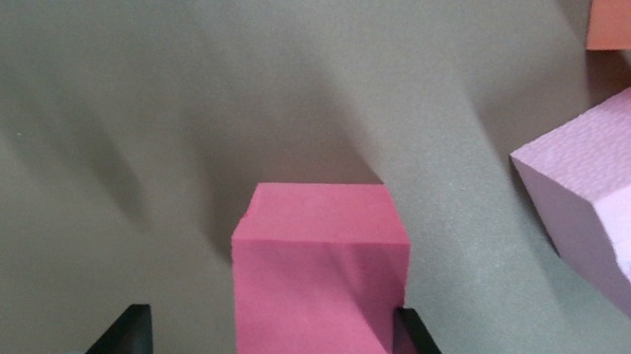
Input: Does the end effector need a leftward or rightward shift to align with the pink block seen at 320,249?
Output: right
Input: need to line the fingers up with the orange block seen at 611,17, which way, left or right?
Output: right
